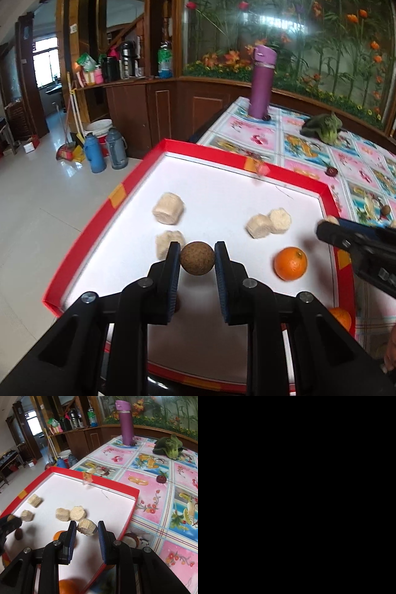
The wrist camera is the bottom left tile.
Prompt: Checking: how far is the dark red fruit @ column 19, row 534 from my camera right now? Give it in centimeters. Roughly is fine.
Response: It's 15 centimeters away.

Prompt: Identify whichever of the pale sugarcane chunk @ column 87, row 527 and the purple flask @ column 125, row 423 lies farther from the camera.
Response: The purple flask is the farther one.

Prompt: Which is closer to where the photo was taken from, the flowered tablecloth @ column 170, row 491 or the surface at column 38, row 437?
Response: The flowered tablecloth @ column 170, row 491 is closest.

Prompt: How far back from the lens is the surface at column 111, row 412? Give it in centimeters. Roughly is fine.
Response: That's 101 centimeters.

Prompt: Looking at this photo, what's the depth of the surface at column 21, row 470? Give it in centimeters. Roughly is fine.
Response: Roughly 263 centimeters from the viewpoint.

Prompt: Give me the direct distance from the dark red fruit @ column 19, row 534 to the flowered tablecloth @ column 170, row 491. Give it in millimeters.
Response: Approximately 346 millimeters.

